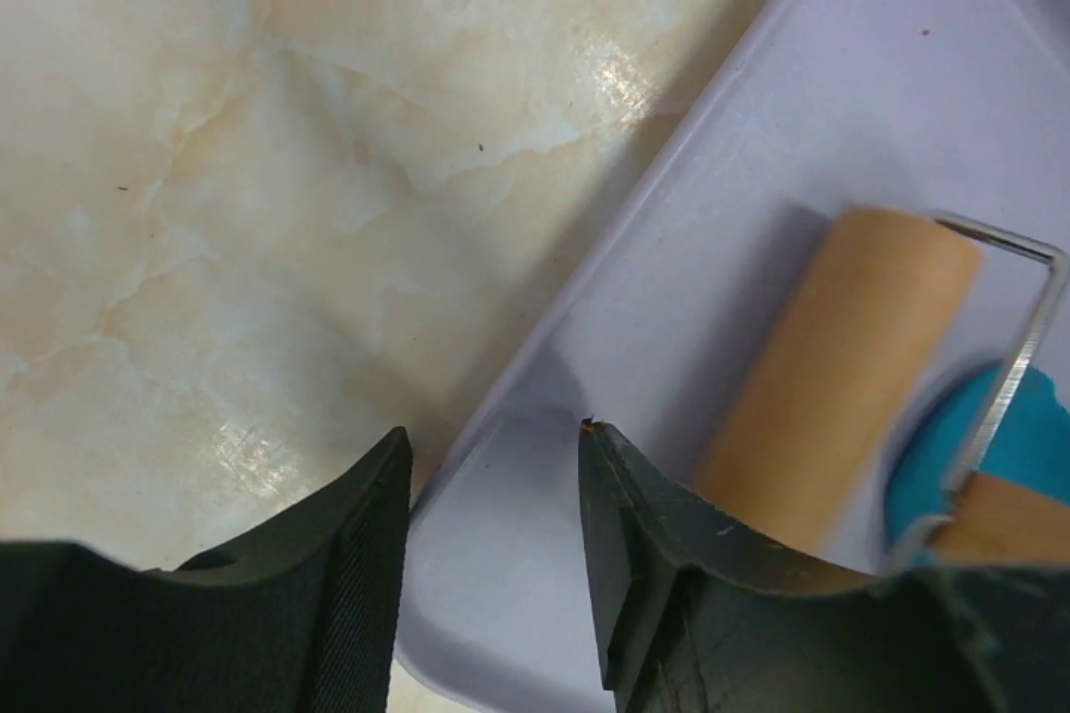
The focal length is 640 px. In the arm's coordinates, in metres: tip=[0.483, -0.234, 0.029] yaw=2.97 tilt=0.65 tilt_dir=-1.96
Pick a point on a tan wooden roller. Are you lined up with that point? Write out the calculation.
Tan wooden roller: pixel (895, 266)
Where the gripper would land if it went straight down: (501, 430)
Gap right in the image ≈ 0.085 m
Gap up in the image ≈ 0.040 m
Image right, in the arm's axes = (cos(yaw), sin(yaw)) = (cos(2.97), sin(2.97)) = (-0.985, 0.171)
Image up, in the arm's axes = (-sin(yaw), cos(yaw)) = (-0.171, -0.985)
Move = gap right * image right + gap up * image up = 0.085 * (-0.985, 0.171) + 0.040 * (-0.171, -0.985) = (-0.091, -0.025) m
Target = tip + move = (0.483, -0.234) + (-0.091, -0.025) = (0.392, -0.259) m
Distance to move = sqrt((-0.091)^2 + (-0.025)^2) = 0.094 m
Lined up (within 0.02 m)? 0.094 >= 0.02, so no
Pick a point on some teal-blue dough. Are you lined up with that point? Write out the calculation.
Teal-blue dough: pixel (1048, 453)
Where the gripper would land if it went straight down: (501, 430)
Gap right in the image ≈ 0.158 m
Gap up in the image ≈ -0.015 m
Image right, in the arm's axes = (cos(yaw), sin(yaw)) = (cos(2.97), sin(2.97)) = (-0.985, 0.171)
Image up, in the arm's axes = (-sin(yaw), cos(yaw)) = (-0.171, -0.985)
Move = gap right * image right + gap up * image up = 0.158 * (-0.985, 0.171) + (-0.015) * (-0.171, -0.985) = (-0.153, 0.042) m
Target = tip + move = (0.483, -0.234) + (-0.153, 0.042) = (0.330, -0.192) m
Distance to move = sqrt((-0.153)^2 + 0.042^2) = 0.159 m
Lined up (within 0.02 m)? 0.159 >= 0.02, so no
